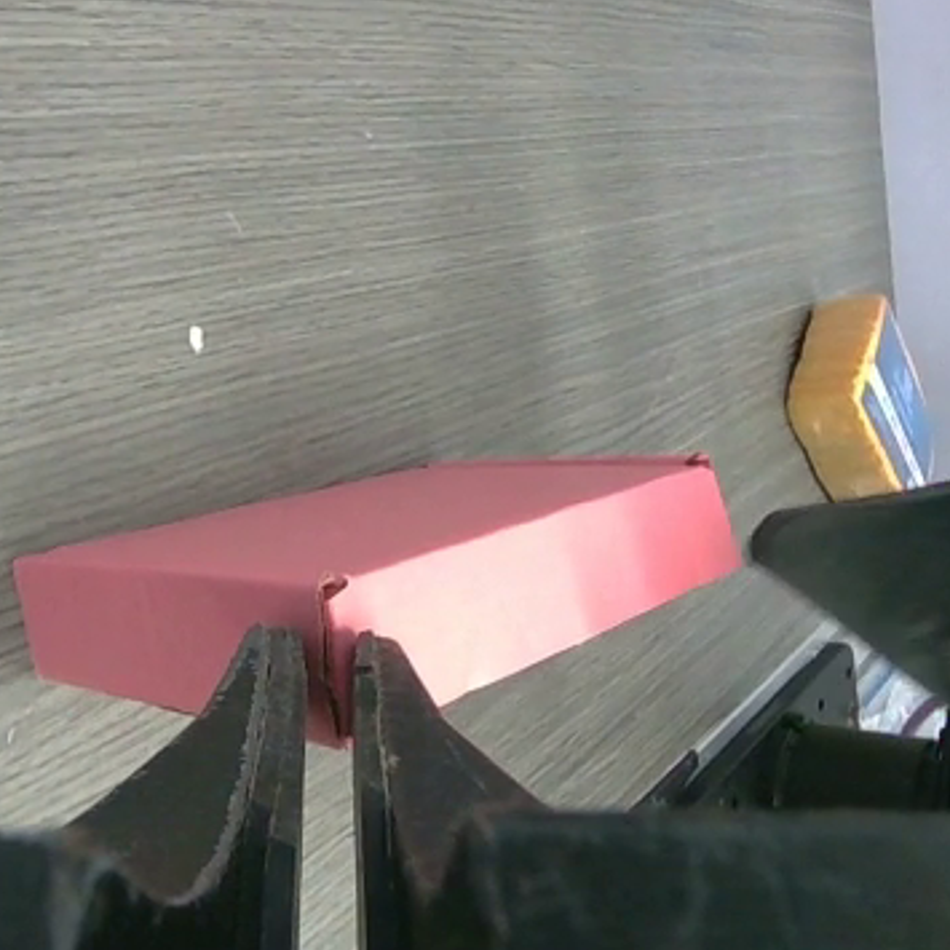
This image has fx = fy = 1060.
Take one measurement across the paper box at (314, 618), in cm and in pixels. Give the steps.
Actual span ~ 14.8 cm
Edges: (50, 678), (729, 526)
Apparent span = sqrt((729 - 50)**2 + (678 - 526)**2) = 696 px
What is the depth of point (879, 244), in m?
0.579
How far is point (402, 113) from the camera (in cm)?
28.0
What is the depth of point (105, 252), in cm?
21.2
